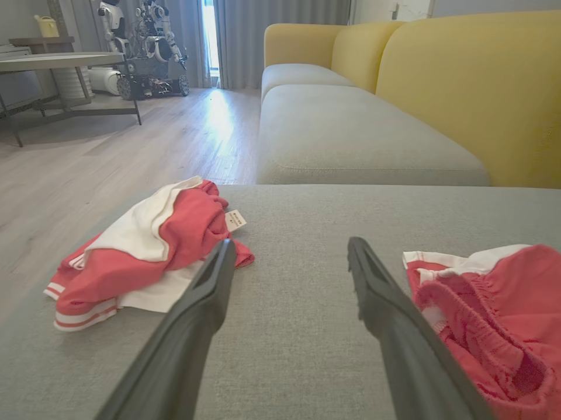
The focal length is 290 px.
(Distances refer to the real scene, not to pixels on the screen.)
straight-line distance pixel (495, 384) to pixel (28, 401) = 0.32 m
Euclidean distance pixel (63, 273) to the table near (51, 61) = 1.96 m
nearer item, pixel (495, 384) vs the table near (51, 61) = Pixel (495, 384)
extra camera distance pixel (232, 48) compared to pixel (63, 273) = 3.12 m
3D dist pixel (376, 314) to pixel (232, 48) = 3.91 m
